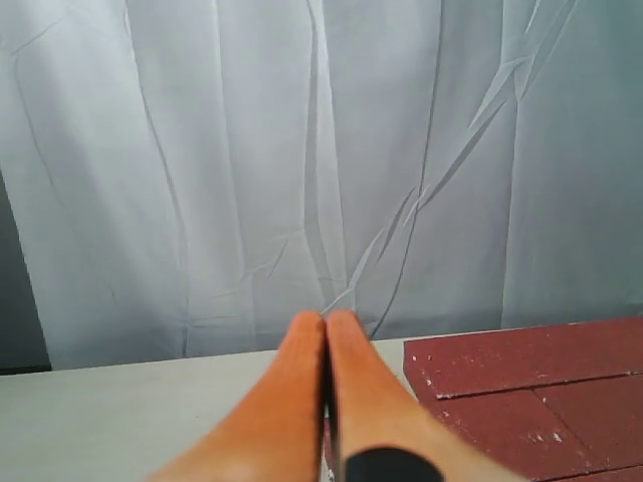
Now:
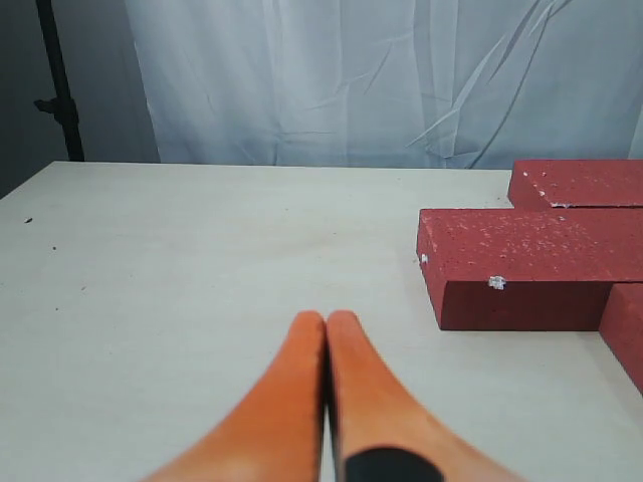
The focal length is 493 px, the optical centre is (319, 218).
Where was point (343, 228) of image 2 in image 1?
hidden
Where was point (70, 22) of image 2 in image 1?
out of view
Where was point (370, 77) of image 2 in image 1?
[271, 266]
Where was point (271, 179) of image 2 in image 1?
[181, 376]
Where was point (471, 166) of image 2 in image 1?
[371, 335]
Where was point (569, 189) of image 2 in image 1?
[451, 375]
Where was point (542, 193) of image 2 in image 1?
[429, 382]
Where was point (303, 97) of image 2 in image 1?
[210, 288]
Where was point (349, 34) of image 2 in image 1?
[248, 233]
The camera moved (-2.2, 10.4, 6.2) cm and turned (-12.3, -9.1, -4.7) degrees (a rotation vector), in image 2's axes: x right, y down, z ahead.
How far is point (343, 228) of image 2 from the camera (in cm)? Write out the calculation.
Match in image 1: hidden, so can't triangulate
Estimated depth ~ 54.5 cm
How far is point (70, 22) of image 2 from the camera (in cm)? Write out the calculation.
Match in image 1: out of view, so can't triangulate
Estimated depth ~ 68.5 cm
